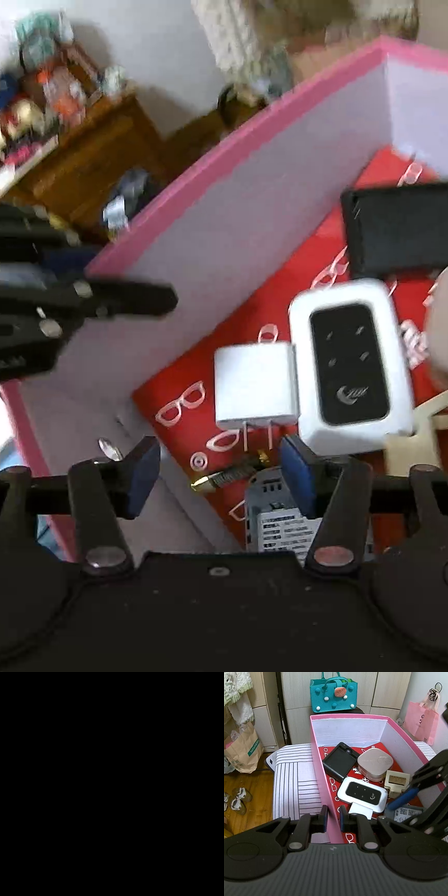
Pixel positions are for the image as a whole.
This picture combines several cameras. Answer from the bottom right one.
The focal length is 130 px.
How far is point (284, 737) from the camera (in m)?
1.265
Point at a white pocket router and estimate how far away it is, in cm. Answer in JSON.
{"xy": [363, 795], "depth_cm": 24.6}
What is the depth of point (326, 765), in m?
0.278
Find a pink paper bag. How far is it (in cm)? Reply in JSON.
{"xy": [420, 722], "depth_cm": 74.2}
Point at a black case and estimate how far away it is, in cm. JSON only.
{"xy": [339, 761], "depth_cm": 28.9}
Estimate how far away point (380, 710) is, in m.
0.997
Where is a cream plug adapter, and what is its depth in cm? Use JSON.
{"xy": [396, 780], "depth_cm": 24.4}
